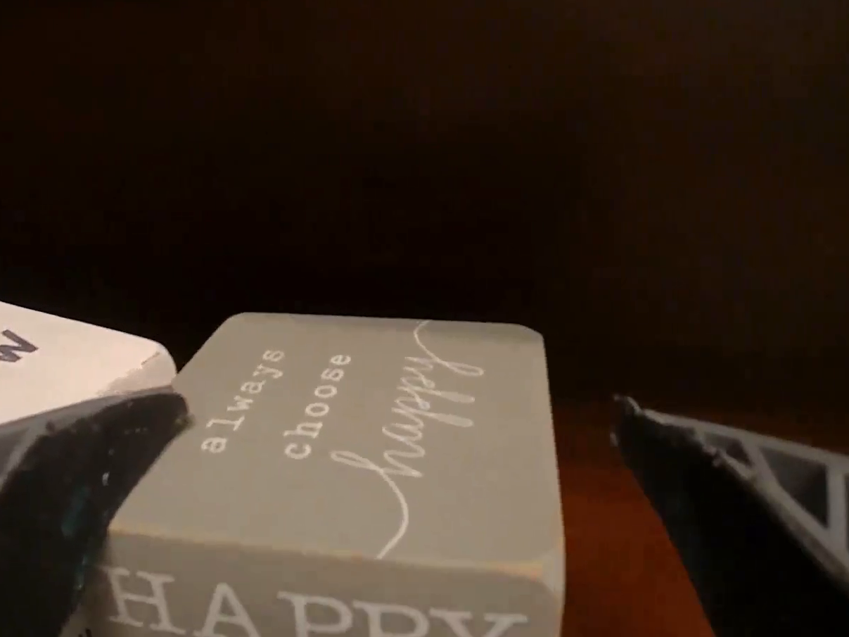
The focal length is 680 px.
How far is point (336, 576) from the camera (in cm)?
8.6
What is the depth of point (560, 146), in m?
0.28
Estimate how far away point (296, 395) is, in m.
0.12
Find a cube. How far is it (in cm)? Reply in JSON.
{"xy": [328, 595], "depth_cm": 8.9}
